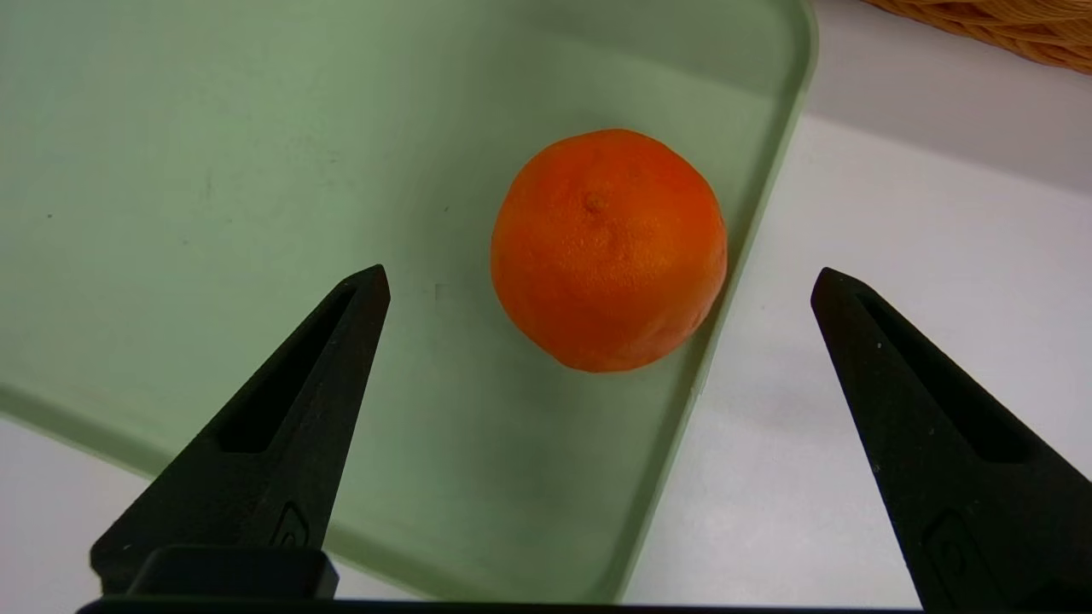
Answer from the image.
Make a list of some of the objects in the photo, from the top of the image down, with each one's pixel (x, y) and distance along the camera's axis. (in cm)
- green tray: [182, 183]; 23.8 cm
- orange fruit: [609, 248]; 14.5 cm

